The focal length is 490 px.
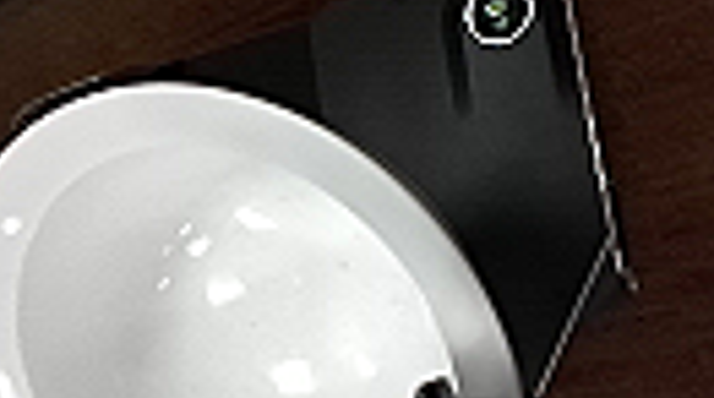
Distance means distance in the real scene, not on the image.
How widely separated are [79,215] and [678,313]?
0.516 meters

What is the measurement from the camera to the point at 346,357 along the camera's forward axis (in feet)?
0.535

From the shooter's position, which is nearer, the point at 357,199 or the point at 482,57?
the point at 357,199

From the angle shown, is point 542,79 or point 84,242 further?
point 542,79

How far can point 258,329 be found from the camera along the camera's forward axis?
0.170 metres

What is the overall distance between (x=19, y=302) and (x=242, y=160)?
8.1cm

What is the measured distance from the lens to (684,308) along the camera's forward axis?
463 mm

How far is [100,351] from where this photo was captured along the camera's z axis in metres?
0.170

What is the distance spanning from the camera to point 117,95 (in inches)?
6.28

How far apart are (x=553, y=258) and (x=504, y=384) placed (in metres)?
0.270

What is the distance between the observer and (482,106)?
40.2cm

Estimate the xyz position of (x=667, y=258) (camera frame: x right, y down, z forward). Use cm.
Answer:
(29.2, 5.7, 44.2)

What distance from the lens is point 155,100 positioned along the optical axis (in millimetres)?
151

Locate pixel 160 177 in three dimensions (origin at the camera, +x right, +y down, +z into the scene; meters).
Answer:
(-0.063, -0.007, 0.164)

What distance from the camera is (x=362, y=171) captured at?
0.473 feet

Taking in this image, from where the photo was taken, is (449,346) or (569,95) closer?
(449,346)

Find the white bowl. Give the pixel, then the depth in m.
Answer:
(198,297), 0.174 m

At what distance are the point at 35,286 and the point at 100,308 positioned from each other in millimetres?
20
